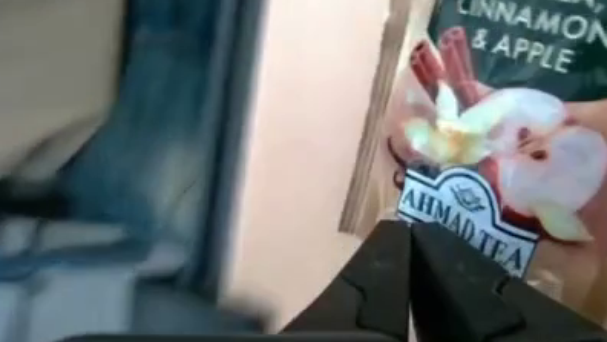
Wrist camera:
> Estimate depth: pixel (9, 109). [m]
It's roughly 0.60m from the lens.
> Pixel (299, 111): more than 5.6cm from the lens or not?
yes
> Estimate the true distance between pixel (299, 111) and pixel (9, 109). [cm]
That's roughly 58cm.
